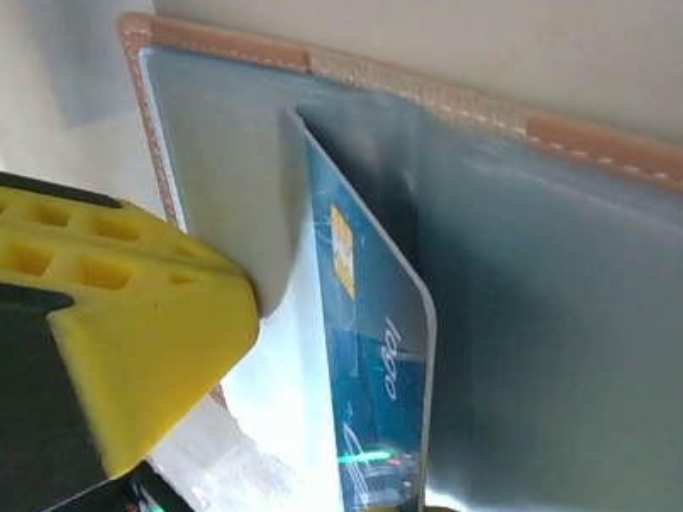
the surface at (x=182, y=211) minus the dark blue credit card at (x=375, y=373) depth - 6.2 cm
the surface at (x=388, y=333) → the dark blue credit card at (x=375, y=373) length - 1.0 cm
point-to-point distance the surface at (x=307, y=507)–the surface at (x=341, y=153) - 12.7 cm
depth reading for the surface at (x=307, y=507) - 19.4 cm
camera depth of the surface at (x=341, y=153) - 10.4 cm
